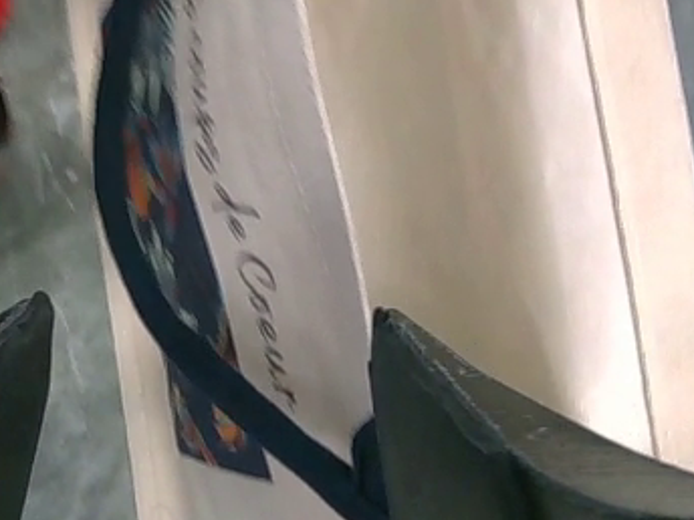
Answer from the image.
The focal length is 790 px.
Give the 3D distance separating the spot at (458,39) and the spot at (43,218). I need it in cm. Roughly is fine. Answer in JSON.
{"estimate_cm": 23}
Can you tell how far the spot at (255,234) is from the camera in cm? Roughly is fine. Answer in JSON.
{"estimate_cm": 25}
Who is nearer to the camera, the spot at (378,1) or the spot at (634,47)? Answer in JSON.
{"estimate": "spot at (634,47)"}
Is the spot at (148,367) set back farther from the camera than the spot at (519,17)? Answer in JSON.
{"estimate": true}
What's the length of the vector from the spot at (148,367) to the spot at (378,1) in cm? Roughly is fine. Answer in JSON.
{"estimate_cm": 23}
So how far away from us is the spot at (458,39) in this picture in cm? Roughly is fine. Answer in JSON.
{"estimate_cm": 37}
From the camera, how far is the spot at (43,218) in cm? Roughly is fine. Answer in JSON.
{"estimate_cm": 41}
